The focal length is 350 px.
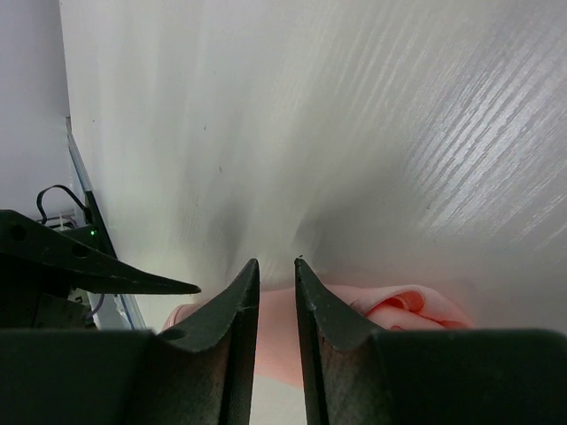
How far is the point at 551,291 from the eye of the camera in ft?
0.274

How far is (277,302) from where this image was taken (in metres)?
0.171

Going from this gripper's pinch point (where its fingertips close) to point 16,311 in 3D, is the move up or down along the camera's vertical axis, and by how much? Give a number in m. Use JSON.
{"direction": "down", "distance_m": 0.029}

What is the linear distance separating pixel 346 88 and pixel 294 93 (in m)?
0.029

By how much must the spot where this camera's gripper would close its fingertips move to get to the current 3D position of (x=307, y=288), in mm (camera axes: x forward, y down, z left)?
(-44, 2, -10)

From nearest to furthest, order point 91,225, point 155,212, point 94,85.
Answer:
point 155,212, point 94,85, point 91,225

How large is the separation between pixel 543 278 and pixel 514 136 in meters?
0.036

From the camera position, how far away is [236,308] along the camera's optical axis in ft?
0.294

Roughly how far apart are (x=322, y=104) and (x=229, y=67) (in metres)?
0.072

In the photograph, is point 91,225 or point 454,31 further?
point 91,225

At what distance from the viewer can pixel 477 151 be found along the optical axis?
91 millimetres

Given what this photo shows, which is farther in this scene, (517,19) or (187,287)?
(187,287)

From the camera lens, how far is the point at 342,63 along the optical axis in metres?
0.121

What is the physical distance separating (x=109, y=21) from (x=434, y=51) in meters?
0.353

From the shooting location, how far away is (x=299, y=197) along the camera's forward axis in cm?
15.4

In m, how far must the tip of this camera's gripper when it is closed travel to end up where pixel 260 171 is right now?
0.050

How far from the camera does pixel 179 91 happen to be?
0.237 metres

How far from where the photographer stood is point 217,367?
0.048 m

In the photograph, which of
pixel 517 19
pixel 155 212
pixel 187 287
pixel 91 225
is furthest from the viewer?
pixel 91 225

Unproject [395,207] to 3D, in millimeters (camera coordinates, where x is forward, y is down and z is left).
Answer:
(115, -2, -38)

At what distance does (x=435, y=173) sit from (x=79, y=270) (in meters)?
0.184

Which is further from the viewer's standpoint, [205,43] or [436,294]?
[205,43]

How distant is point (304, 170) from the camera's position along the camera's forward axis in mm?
148

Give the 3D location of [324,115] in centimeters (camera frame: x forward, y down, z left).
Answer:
(13.3, -3.7, -1.6)

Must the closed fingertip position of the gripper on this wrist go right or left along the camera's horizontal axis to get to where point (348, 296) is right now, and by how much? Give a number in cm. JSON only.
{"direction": "right", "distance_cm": 2.7}

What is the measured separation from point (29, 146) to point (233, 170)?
763mm

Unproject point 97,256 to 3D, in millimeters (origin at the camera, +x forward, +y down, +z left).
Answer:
(198, 25, 106)
